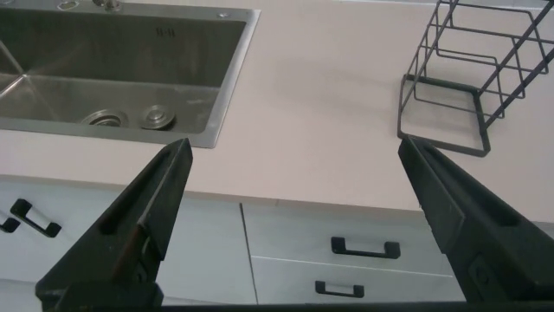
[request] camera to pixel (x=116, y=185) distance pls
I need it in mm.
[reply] 365 mm
